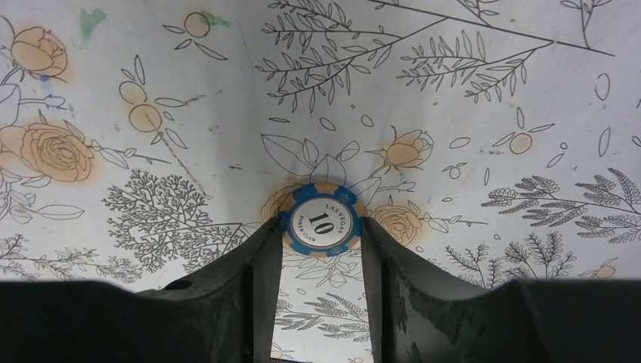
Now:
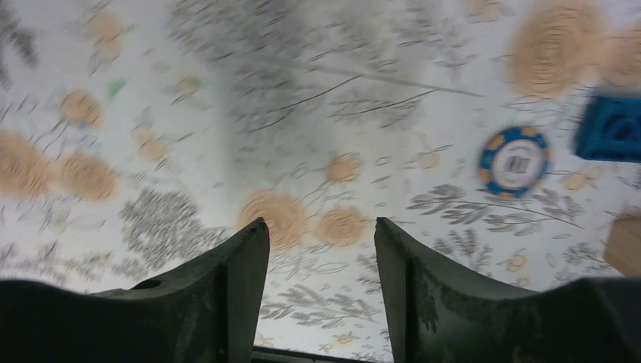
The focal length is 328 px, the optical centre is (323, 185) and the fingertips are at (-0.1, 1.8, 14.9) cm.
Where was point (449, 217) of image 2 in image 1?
[532, 217]
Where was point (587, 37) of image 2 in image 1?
out of view
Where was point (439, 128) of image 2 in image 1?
[543, 101]
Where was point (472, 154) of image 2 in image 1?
[579, 138]
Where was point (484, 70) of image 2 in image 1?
[623, 16]
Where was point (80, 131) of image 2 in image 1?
[42, 87]
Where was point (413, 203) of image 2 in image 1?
[489, 199]
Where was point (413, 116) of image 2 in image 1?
[511, 82]
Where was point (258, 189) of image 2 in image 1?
[290, 175]
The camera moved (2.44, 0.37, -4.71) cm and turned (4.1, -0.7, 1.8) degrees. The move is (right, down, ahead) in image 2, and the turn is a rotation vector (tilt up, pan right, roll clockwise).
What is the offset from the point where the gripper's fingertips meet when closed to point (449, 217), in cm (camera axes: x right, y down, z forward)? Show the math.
In image 1: (532, 217)
Lens distortion: small
With the camera's turn undone = (532, 217) rotated by (-4.1, 0.7, -1.8) degrees = (541, 234)
Shift in x = 541 − 449 = 92 px
Pixels from centre = 541 − 323 = 218 px
Depth = (focal length × move right − pixels from centre × move ahead) / shift = (328 × 2.44 − 218 × (-4.71)) / 92 = (800.32 − (-1026.78)) / 92 = 1827.1 / 92 = 19.9 cm
Right of the camera = (x − centre x) × depth / focal length = (449 − 323) × 19.9 / 328 = 7.6 cm
Down from the camera = (y − centre y) × depth / focal length = (217 − 185) × 19.9 / 328 = 1.9 cm
Offset = (right, down, depth) − fingertips = (7.6, 1.9, 19.9) − (-0.1, 1.8, 14.9) = (7.7, 0.1, 5.0) cm
Between the fingers? no
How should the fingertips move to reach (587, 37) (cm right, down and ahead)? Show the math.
In image 1: out of view, so can't triangulate
Estimated depth ≈ 15.6 cm
Right of the camera ≈ 12.7 cm
Down from the camera ≈ -7.1 cm
Offset = (right, down, depth) − fingertips = (12.7, -7.1, 15.6) − (-0.1, 1.8, 14.9) = (12.8, -8.9, 0.7) cm
Between the fingers? no
